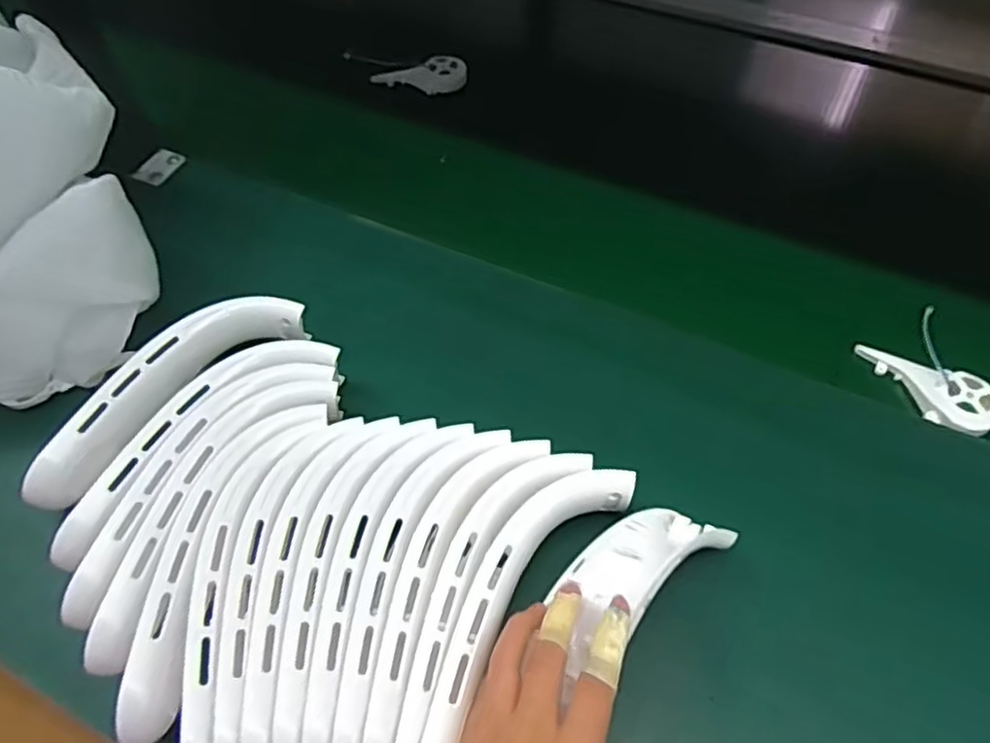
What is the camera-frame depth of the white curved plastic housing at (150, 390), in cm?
46.6
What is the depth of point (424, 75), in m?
0.686
